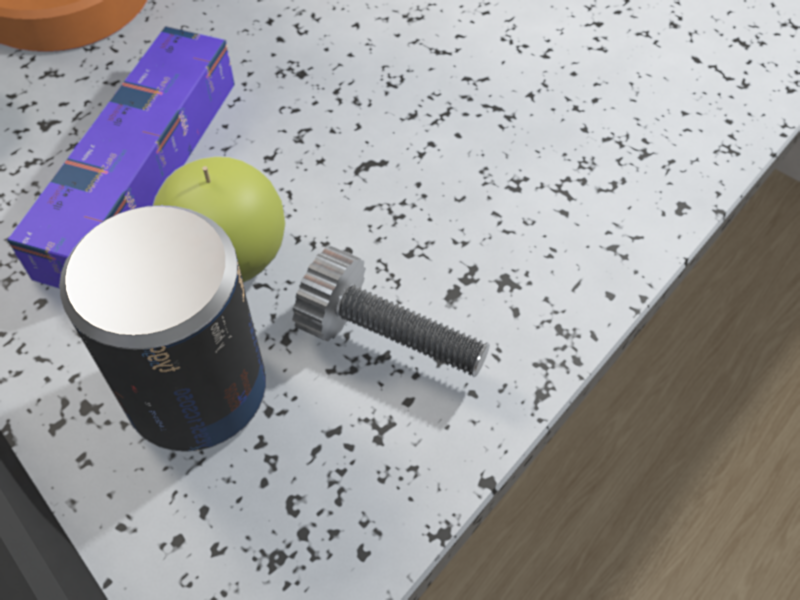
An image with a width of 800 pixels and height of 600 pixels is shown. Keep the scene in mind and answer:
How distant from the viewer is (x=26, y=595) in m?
0.389

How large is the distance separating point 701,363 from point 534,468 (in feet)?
1.068

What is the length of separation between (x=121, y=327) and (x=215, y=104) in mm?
256

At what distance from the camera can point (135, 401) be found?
1.266 feet

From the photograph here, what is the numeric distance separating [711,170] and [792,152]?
43.51 inches

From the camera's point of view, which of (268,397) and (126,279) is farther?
(268,397)

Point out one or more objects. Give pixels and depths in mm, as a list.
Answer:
- can [167,325]: 344 mm

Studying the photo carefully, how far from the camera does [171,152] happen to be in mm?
518

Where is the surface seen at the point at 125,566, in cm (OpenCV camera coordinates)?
(-12.8, 12.4, 40.0)

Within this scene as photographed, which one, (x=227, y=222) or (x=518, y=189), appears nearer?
(x=227, y=222)

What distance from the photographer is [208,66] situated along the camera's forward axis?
53.4 cm

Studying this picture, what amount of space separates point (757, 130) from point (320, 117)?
28.6cm

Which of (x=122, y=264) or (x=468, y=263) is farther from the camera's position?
(x=468, y=263)

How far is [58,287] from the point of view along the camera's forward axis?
1.590 ft

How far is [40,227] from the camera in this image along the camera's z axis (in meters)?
0.462

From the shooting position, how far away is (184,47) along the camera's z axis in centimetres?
54.3

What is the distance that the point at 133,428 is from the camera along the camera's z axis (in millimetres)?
439

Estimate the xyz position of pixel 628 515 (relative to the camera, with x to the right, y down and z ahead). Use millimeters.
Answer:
(319, 301, 1194)
